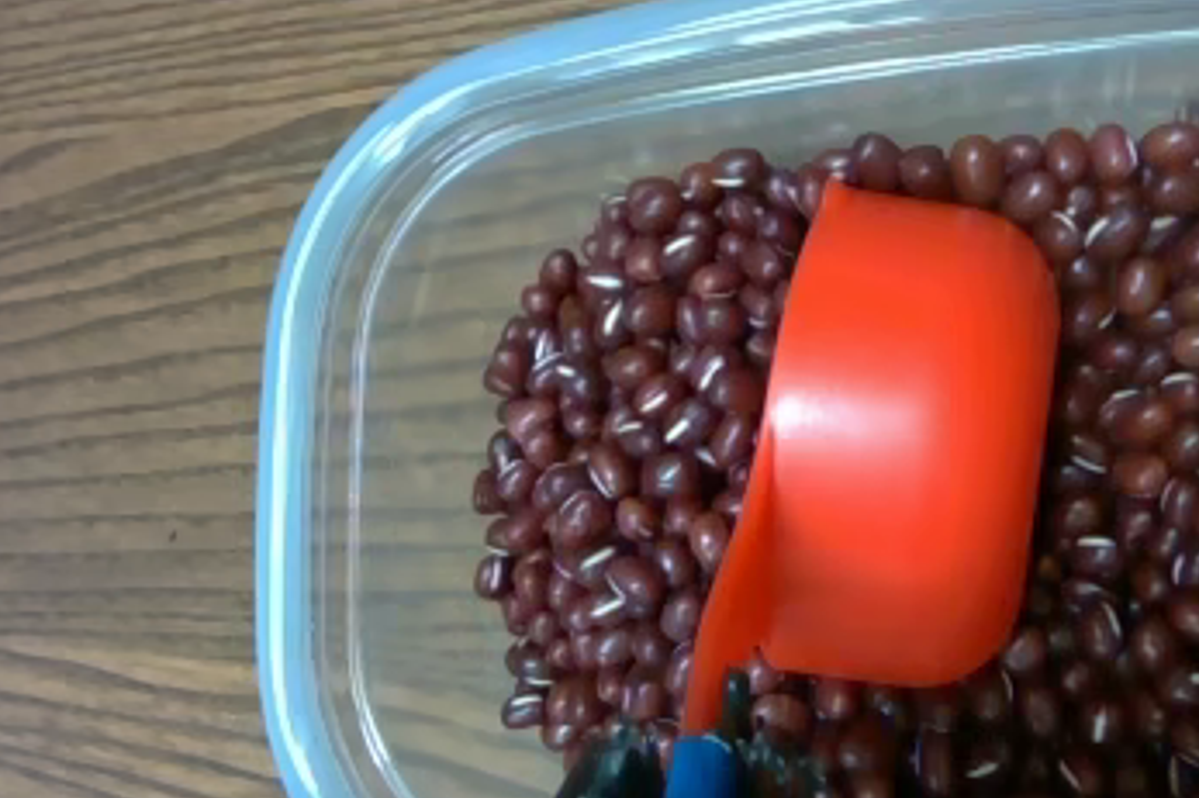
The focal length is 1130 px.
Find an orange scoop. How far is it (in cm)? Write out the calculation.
Location: (872, 575)
Edges: (844, 675), (969, 208)
Span in pixels = sqrt((969 - 844)^2 + (675 - 208)^2) = 483 px
Physical span ≈ 5.8 cm
Distance from the camera = focal length * physical span / span in pixels = 1130 * 5.8 / 483 = 13.6 cm
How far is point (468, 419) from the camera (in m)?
0.221
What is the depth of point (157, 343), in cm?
25.3
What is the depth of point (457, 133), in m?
0.143
